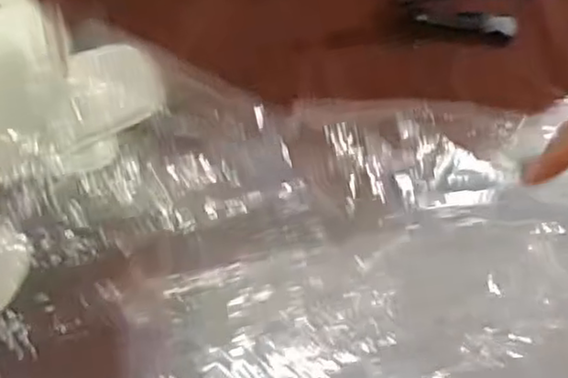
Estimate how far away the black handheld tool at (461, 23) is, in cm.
73.3
